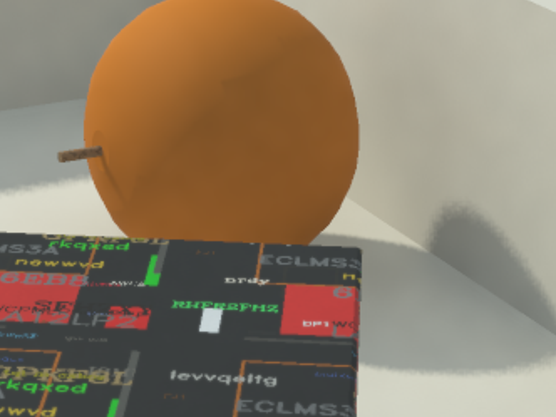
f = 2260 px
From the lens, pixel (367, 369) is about 48.6 cm away.
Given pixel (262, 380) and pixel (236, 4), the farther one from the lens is pixel (236, 4).
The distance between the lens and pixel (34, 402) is 33.1 cm.
